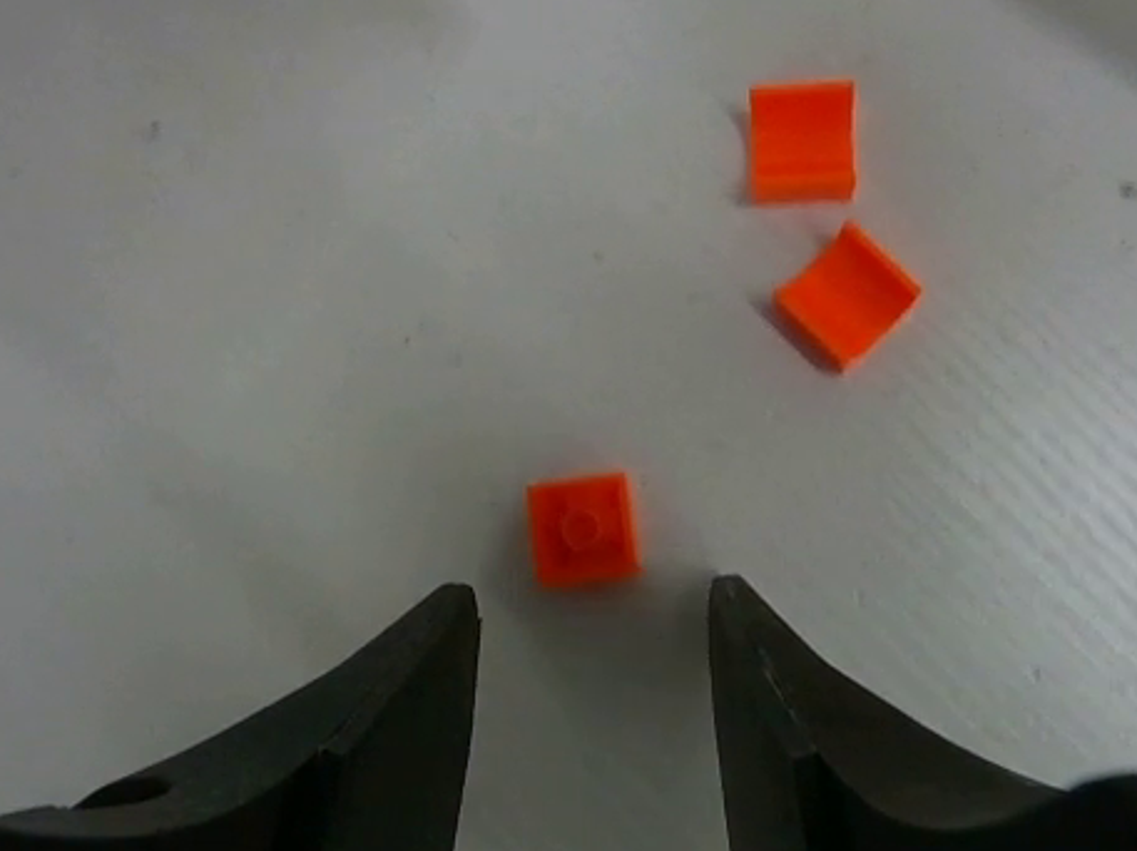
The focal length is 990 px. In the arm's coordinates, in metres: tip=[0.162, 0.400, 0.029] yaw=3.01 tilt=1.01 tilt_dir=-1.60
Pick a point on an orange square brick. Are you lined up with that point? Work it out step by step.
Orange square brick: at (852, 294)
Going straight down, the gripper lands at: (599, 601)
Offset right in the picture ≈ 0.040 m
Offset up in the picture ≈ 0.046 m
Picture right, in the arm's axes = (cos(yaw), sin(yaw)) = (cos(3.01), sin(3.01)) = (-0.991, 0.131)
Picture up, in the arm's axes = (-sin(yaw), cos(yaw)) = (-0.131, -0.991)
Move = offset right * picture right + offset up * picture up = 0.040 * (-0.991, 0.131) + 0.046 * (-0.131, -0.991) = (-0.046, -0.040) m
Target = tip + move = (0.162, 0.400) + (-0.046, -0.040) = (0.116, 0.360) m
Distance to move = sqrt((-0.046)^2 + (-0.040)^2) = 0.061 m
Lined up (within 0.02 m)? 0.061 >= 0.02, so no
